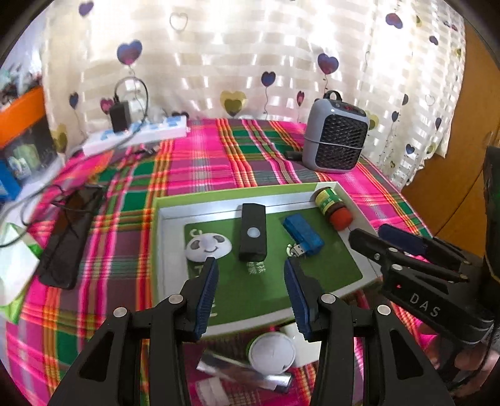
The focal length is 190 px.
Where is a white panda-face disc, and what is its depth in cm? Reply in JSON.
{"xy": [208, 247], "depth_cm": 17.1}
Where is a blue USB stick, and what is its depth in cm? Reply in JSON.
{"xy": [303, 234], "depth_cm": 20.4}
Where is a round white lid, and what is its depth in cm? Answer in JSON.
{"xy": [272, 351], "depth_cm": 10.9}
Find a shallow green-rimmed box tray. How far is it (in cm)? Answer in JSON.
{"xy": [200, 197], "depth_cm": 20.7}
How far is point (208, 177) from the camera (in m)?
0.278
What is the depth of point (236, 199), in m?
0.223
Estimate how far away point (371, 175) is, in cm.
36.1
